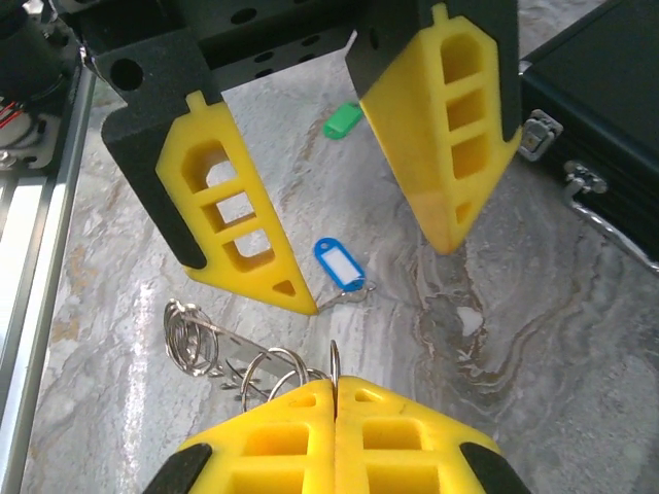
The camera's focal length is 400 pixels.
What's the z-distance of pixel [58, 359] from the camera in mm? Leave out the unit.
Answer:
262
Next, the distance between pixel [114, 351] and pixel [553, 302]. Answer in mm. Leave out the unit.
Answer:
313
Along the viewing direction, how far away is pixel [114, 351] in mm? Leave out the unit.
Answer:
267
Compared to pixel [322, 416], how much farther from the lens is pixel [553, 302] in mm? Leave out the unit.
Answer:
225
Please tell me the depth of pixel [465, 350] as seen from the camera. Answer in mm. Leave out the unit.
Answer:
278
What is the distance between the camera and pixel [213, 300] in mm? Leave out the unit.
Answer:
286
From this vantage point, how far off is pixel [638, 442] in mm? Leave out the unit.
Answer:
257
